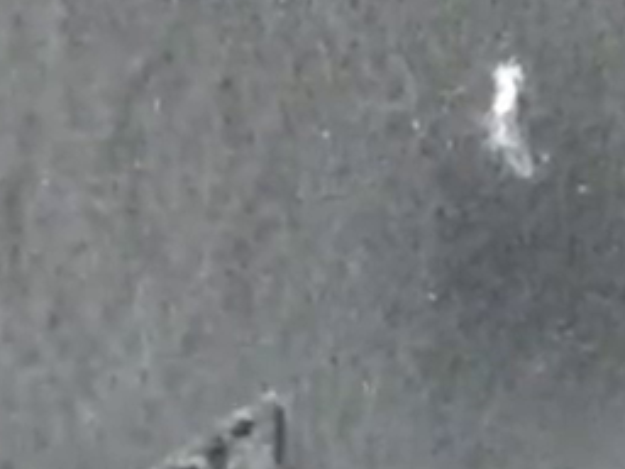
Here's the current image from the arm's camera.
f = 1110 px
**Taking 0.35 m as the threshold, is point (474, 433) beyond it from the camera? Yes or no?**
No

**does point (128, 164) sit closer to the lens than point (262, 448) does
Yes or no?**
No

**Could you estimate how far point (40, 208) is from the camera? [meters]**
0.150

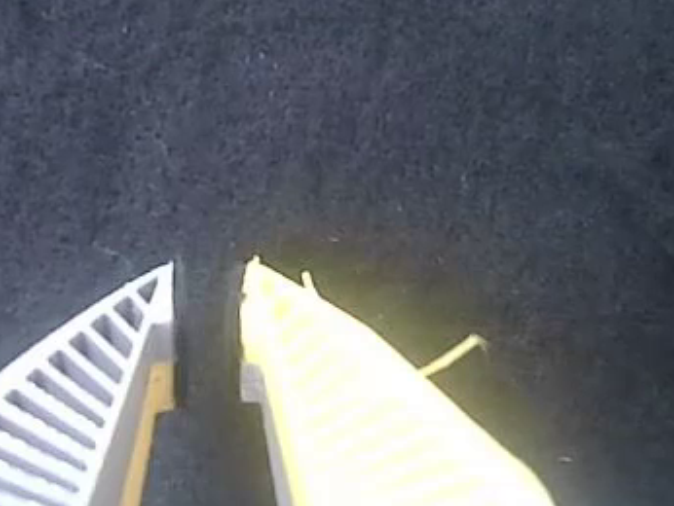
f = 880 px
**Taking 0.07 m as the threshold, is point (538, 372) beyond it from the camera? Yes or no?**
Yes

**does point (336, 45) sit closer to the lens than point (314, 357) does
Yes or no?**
No

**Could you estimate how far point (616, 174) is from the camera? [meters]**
0.141

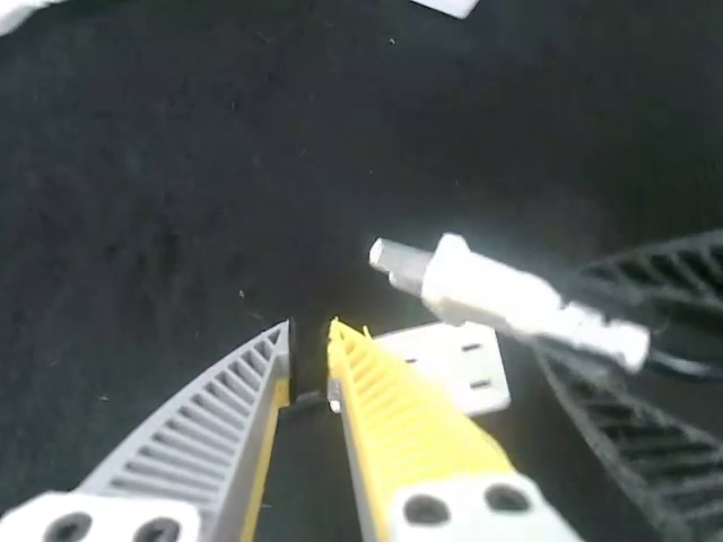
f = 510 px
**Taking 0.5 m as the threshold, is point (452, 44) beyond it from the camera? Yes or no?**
No

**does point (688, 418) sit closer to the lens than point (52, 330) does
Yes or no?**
No

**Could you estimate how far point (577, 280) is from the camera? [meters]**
0.099

